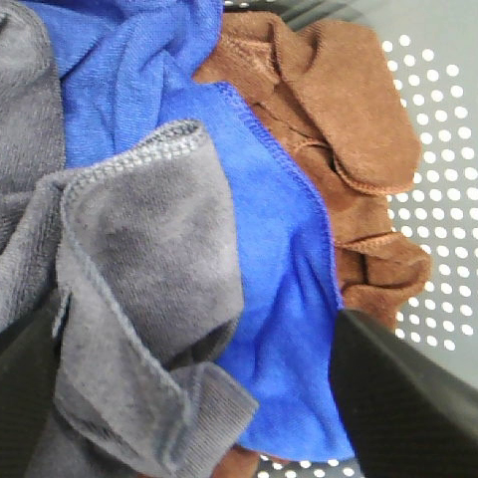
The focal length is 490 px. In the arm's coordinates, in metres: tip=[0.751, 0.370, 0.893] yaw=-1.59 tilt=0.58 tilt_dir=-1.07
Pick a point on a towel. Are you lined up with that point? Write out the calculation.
Towel: at (133, 249)
Where the gripper would land: (100, 291)
Error right in the picture ≈ 0.012 m
Error up in the picture ≈ 0.014 m
Picture right, in the arm's axes = (cos(yaw), sin(yaw)) = (cos(-1.59), sin(-1.59)) = (-0.019, -1.000)
Picture up, in the arm's axes = (-sin(yaw), cos(yaw)) = (1.000, -0.019)
Move = error right · picture right + error up · picture up = 0.012 · (-0.019, -1.000) + 0.014 · (1.000, -0.019) = (0.014, -0.012) m
Target = tip + move = (0.751, 0.370) + (0.014, -0.012) = (0.765, 0.358) m
Distance to move = √(0.014² + (-0.012)²) = 0.018 m
Lined up (within 0.02 m)? 0.018 < 0.02, so yes
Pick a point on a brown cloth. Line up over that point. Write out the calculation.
Brown cloth: at (333, 109)
Where the gripper would land: (100, 291)
Error right in the picture ≈ 0.131 m
Error up in the picture ≈ 0.077 m
Picture right, in the arm's axes = (cos(yaw), sin(yaw)) = (cos(-1.59), sin(-1.59)) = (-0.019, -1.000)
Picture up, in the arm's axes = (-sin(yaw), cos(yaw)) = (1.000, -0.019)
Move = error right · picture right + error up · picture up = 0.131 · (-0.019, -1.000) + 0.077 · (1.000, -0.019) = (0.075, -0.132) m
Target = tip + move = (0.751, 0.370) + (0.075, -0.132) = (0.826, 0.238) m
Distance to move = √(0.075² + (-0.132)²) = 0.152 m
Lined up before moving (within 0.02 m)? 0.152 ≥ 0.02, so no
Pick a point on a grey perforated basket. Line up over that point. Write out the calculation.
Grey perforated basket: at (453, 99)
Where the gripper would land: (100, 291)
Error right in the picture ≈ 0.174 m
Error up in the picture ≈ 0.081 m
Picture right, in the arm's axes = (cos(yaw), sin(yaw)) = (cos(-1.59), sin(-1.59)) = (-0.019, -1.000)
Picture up, in the arm's axes = (-sin(yaw), cos(yaw)) = (1.000, -0.019)
Move = error right · picture right + error up · picture up = 0.174 · (-0.019, -1.000) + 0.081 · (1.000, -0.019) = (0.078, -0.176) m
Target = tip + move = (0.751, 0.370) + (0.078, -0.176) = (0.829, 0.194) m
Distance to move = √(0.078² + (-0.176)²) = 0.193 m
Lined up before moving (within 0.02 m)? 0.193 ≥ 0.02, so no
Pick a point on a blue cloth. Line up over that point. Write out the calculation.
Blue cloth: at (273, 249)
Where the gripper would land: (100, 291)
Error right in the picture ≈ 0.111 m
Error up in the picture ≈ 0.003 m
Picture right, in the arm's axes = (cos(yaw), sin(yaw)) = (cos(-1.59), sin(-1.59)) = (-0.019, -1.000)
Picture up, in the arm's axes = (-sin(yaw), cos(yaw)) = (1.000, -0.019)
Move = error right · picture right + error up · picture up = 0.111 · (-0.019, -1.000) + 0.003 · (1.000, -0.019) = (0.001, -0.111) m
Target = tip + move = (0.751, 0.370) + (0.001, -0.111) = (0.752, 0.259) m
Distance to move = √(0.001² + (-0.111)²) = 0.111 m
Lined up before moving (within 0.02 m)? 0.111 ≥ 0.02, so no
